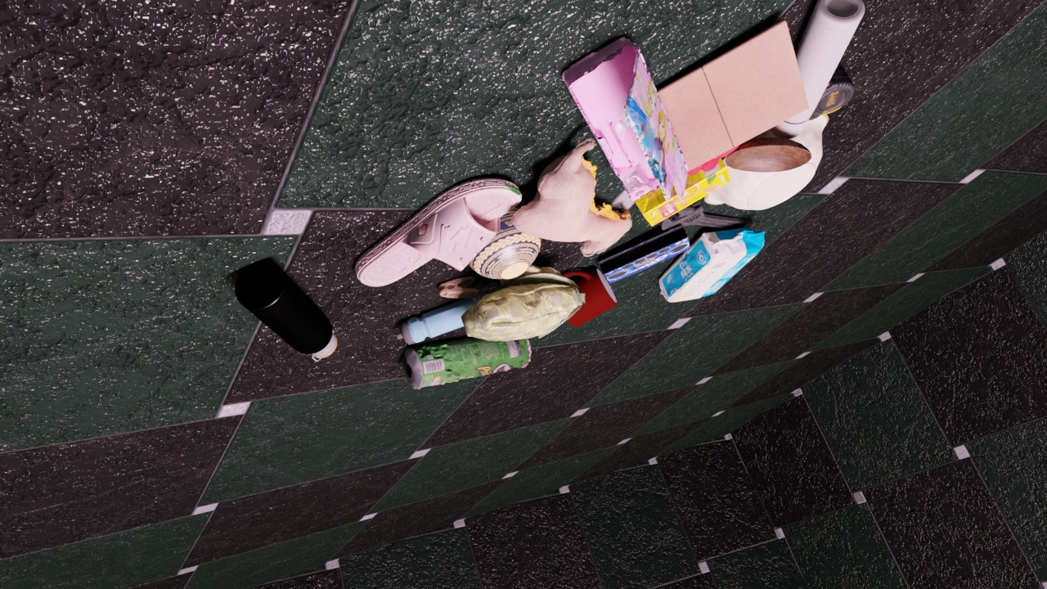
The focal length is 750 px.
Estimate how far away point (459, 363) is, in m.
1.273
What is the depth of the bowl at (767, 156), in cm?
104.0
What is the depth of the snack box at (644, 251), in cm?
125.5
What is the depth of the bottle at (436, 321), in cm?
117.1
